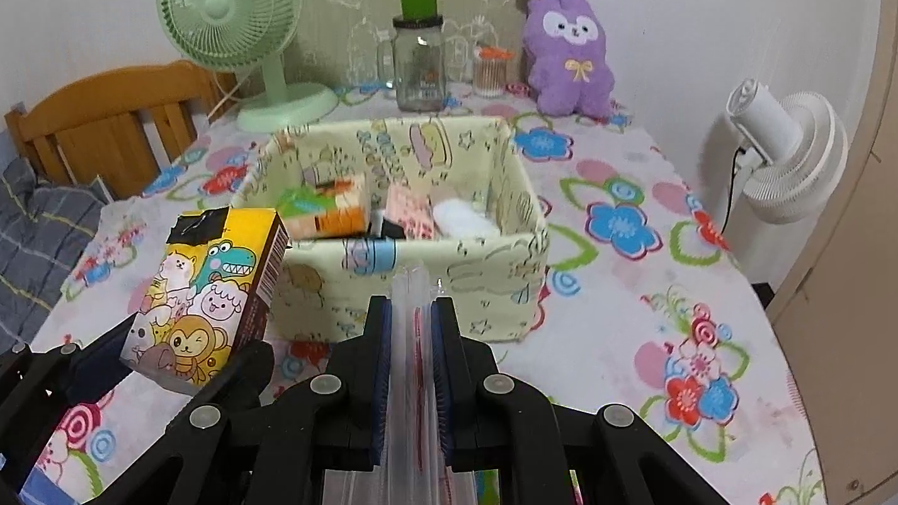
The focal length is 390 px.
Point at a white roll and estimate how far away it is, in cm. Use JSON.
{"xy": [466, 218], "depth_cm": 28.6}
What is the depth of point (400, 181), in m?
0.341
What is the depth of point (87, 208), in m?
0.733
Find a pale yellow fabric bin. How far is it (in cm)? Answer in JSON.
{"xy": [476, 284], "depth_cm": 21.2}
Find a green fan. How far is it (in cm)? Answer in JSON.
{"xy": [230, 1], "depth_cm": 39.3}
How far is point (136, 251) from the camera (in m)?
0.353
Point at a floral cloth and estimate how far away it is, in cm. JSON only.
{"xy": [633, 284], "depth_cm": 28.0}
